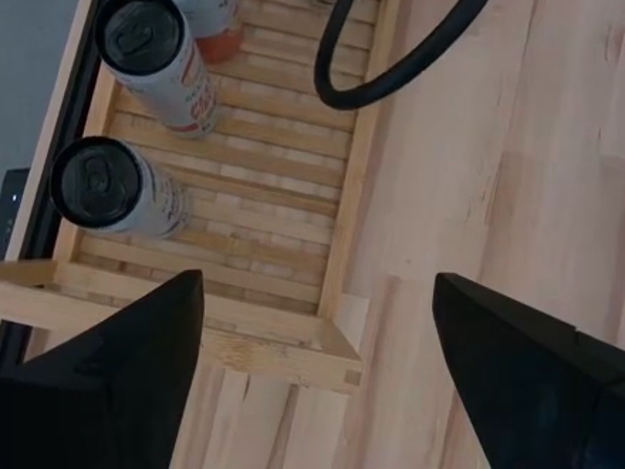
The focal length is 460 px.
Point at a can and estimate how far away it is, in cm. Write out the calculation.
Location: (117, 196)
Edges: (115, 232), (124, 142)
Span in the image = √((124 - 115)² + (232 - 142)²) = 90 px
Physical span ≈ 5.3 cm
Distance = focal length · physical span / span in the image = 460 · 5.3 / 90 = 27.1 cm
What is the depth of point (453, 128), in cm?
43.4
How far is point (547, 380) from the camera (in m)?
0.07
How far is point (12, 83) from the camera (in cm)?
123.1
